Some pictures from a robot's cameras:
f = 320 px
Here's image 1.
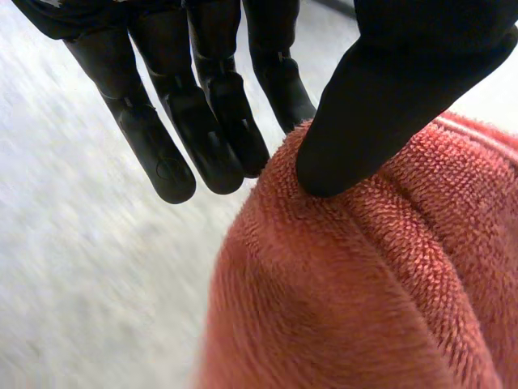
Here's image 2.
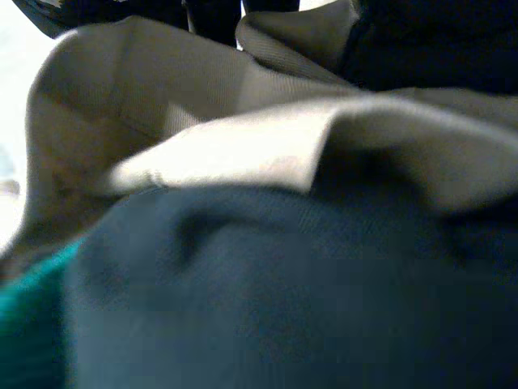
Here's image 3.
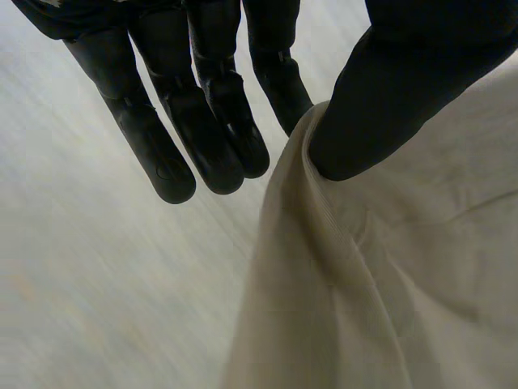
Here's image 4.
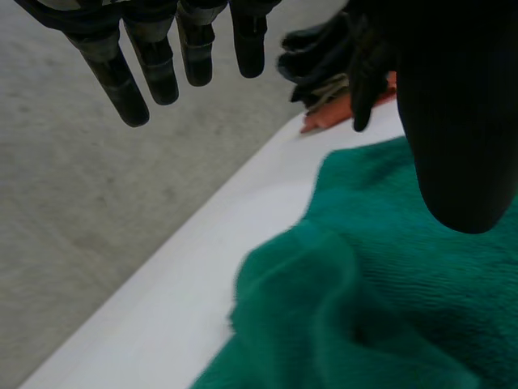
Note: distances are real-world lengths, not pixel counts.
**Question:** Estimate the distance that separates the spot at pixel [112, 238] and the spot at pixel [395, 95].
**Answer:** around 56.5 centimeters

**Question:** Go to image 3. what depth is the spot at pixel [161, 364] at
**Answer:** around 55.4 centimeters

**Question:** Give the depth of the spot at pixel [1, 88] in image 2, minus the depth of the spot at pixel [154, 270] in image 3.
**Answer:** -20.0 centimeters

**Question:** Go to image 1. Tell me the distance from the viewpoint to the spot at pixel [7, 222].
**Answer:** around 51.4 centimeters

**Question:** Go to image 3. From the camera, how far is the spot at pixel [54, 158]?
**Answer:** around 62.7 centimeters

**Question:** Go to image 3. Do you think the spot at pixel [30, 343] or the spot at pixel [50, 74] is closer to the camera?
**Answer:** the spot at pixel [30, 343]

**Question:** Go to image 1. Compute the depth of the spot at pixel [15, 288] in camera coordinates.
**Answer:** around 48.2 centimeters

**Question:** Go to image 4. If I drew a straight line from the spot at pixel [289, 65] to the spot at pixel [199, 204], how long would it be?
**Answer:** around 36.4 centimeters

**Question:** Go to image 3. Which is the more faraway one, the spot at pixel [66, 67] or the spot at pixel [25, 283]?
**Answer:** the spot at pixel [66, 67]

